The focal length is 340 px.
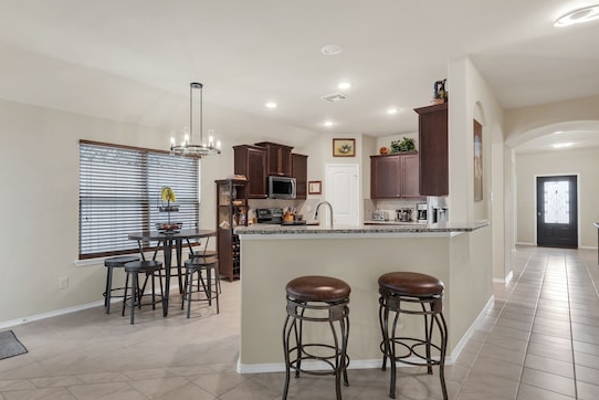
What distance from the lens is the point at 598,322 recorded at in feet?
12.5

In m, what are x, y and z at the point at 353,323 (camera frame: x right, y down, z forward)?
(0.40, 0.95, 2.68)

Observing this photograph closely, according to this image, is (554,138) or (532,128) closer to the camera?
(532,128)

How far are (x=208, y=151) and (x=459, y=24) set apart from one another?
272 cm

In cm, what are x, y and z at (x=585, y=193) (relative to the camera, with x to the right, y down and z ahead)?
(727, -16, 929)

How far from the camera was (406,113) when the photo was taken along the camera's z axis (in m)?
5.59

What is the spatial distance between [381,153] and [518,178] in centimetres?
550

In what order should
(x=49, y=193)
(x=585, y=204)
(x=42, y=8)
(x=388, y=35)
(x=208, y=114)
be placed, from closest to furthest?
1. (x=42, y=8)
2. (x=388, y=35)
3. (x=49, y=193)
4. (x=208, y=114)
5. (x=585, y=204)

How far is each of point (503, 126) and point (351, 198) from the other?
9.19 ft

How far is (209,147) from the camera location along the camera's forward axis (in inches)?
152

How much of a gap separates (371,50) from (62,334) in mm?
4065

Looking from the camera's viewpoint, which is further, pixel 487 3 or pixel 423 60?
pixel 423 60

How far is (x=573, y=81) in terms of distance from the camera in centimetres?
423

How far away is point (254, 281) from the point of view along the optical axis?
2563mm

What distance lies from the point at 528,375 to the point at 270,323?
1918 millimetres

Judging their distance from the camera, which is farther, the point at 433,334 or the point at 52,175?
the point at 52,175

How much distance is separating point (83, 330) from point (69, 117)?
2.45 meters

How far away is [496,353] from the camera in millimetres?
2996

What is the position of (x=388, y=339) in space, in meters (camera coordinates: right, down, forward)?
(0.61, 0.97, 2.44)

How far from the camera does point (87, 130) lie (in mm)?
4109

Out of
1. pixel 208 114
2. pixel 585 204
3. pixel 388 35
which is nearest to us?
pixel 388 35

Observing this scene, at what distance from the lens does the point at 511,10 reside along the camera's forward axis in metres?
2.65

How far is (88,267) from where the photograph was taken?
414 cm
